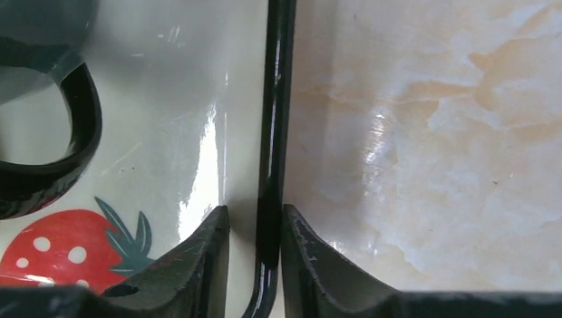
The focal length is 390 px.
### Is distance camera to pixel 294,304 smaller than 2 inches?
no

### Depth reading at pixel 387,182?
5.6 inches

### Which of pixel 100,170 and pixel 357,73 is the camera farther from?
pixel 100,170

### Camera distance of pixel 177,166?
5.8 inches

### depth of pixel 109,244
6.4 inches

